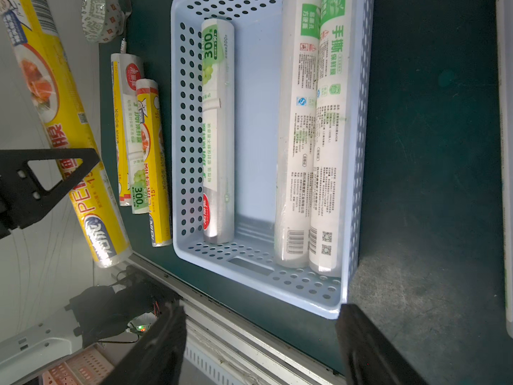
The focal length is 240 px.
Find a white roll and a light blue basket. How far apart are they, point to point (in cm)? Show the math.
White roll: pixel (217, 29), depth ≈ 33.4 cm
Light blue basket: pixel (240, 259), depth ≈ 32.7 cm
Difference across the image ≈ 29.8 cm
Depth difference = 33.4 − 32.7 = 0.7 cm
Distance = √(difference across the image² + depth difference²) = √(29.8² + 0.7²) = 29.8 cm
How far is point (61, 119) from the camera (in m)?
0.236
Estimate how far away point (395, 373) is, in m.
0.062
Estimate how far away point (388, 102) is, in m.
0.264
